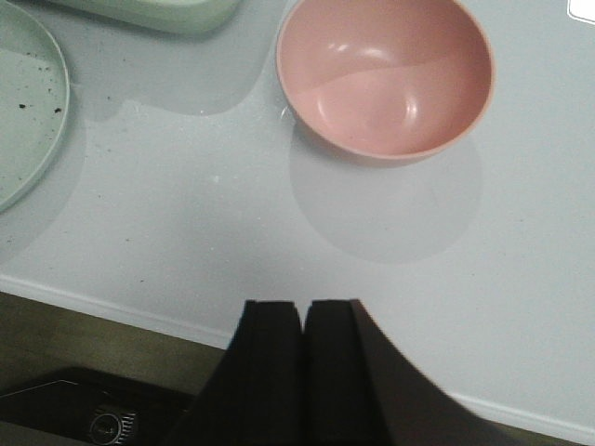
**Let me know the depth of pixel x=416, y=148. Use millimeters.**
Maybe 310 millimeters.

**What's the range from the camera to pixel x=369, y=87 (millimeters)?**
Its depth is about 326 millimeters.

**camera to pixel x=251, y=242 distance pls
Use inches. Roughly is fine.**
Maybe 12 inches.

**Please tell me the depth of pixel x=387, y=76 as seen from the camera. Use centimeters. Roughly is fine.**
32 centimeters.

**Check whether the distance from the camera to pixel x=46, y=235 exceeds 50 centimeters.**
no

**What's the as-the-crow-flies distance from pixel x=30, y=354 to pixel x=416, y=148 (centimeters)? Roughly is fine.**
Somewhere around 102 centimeters.

